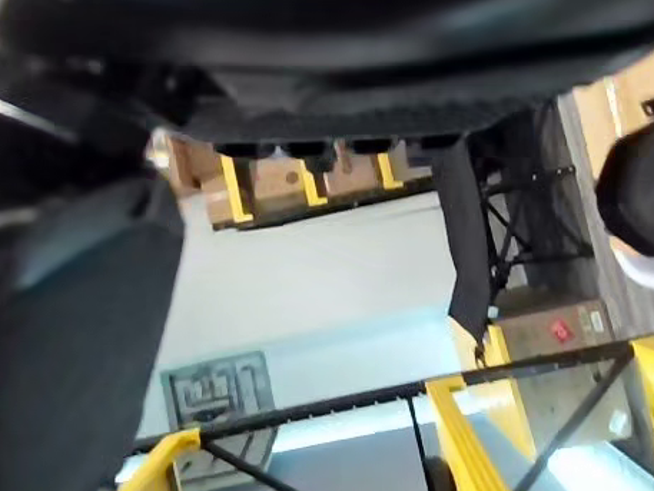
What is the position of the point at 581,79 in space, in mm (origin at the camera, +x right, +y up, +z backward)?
(34, 22, -60)

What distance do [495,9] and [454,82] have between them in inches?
0.44

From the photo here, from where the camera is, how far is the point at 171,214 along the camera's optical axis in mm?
63

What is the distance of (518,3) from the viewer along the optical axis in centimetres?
4.9

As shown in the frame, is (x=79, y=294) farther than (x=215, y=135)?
No

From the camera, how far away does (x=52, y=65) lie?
0.161 feet

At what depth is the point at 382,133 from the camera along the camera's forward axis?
0.251 feet

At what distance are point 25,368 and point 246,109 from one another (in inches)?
1.78

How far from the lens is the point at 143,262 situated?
0.060m

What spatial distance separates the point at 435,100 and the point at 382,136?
0.048 ft

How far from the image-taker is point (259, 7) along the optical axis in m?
0.047

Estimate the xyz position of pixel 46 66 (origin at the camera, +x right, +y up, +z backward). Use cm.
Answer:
(-3.4, 2.2, -4.9)

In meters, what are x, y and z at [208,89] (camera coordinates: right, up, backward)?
(-0.017, 0.022, -0.059)

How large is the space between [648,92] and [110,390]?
0.497 metres

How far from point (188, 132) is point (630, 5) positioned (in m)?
0.061

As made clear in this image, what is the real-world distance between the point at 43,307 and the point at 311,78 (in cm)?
4.3

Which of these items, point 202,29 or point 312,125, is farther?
point 312,125

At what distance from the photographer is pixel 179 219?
2.63 inches

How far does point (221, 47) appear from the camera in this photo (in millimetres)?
51

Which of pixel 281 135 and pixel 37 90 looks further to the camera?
pixel 281 135

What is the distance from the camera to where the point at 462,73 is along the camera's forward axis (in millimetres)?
57
